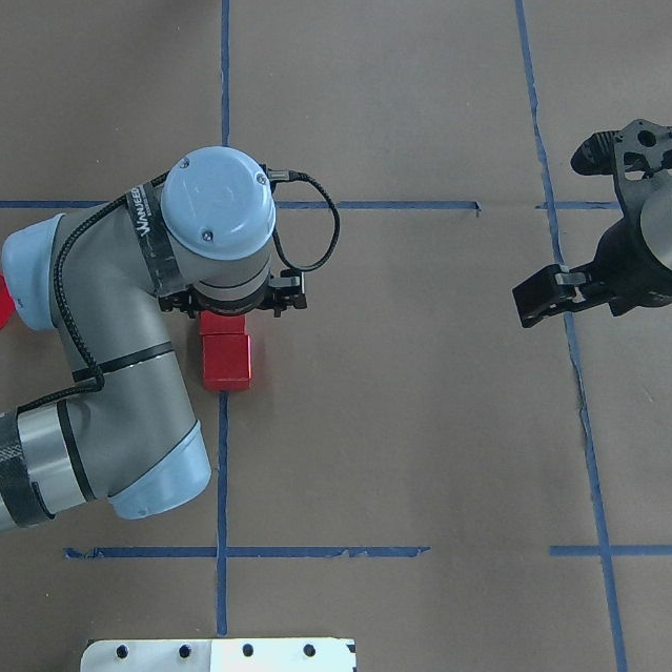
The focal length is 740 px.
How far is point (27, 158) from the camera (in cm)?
92.4
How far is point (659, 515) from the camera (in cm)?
77.2
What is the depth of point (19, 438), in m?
0.495
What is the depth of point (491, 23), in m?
0.994
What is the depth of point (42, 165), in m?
0.918
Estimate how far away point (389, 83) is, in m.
0.966
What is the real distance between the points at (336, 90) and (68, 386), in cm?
50.5
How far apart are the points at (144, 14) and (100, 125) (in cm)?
18.0
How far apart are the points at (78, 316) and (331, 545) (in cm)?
40.8
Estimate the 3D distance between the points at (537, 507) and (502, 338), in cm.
18.7
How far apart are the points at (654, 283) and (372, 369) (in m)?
0.338
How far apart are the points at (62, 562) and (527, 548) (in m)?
0.480
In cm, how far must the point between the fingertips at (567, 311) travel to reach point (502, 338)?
15.2
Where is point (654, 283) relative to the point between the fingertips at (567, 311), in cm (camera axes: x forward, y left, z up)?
-15.5, 0.5, 2.5
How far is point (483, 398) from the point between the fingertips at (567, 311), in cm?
16.3
